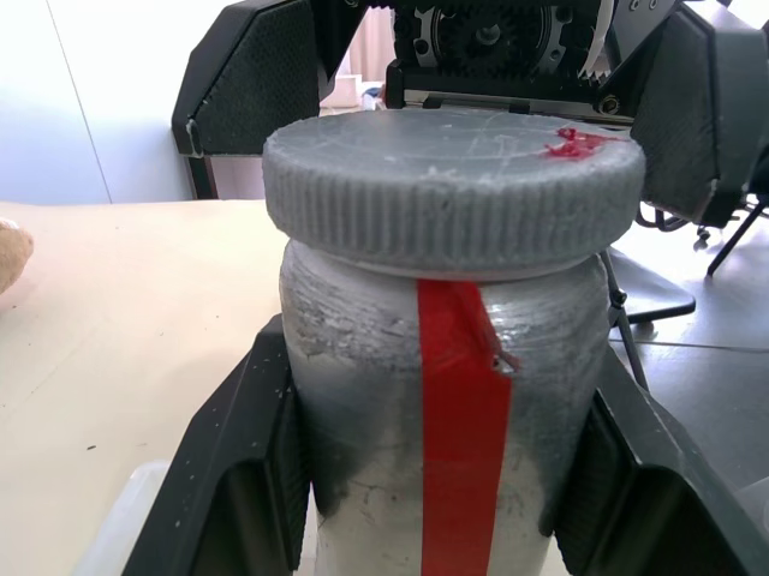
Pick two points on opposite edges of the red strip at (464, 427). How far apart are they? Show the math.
Physical size ≈ 1.0 cm
Edges: (423, 428), (506, 427)
Size in the image = √((506 - 423)² + (428 - 427)²) = 83 px
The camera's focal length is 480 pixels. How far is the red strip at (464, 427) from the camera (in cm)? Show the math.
Distance = focal length · physical size / size in the image = 480 · 1.0 / 83 = 5.8 cm
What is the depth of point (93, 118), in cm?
94.4
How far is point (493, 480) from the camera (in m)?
0.060
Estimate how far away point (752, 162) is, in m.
0.062
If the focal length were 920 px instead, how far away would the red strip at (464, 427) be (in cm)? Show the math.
Distance = focal length · physical size / size in the image = 920 · 1.0 / 83 = 11.1 cm
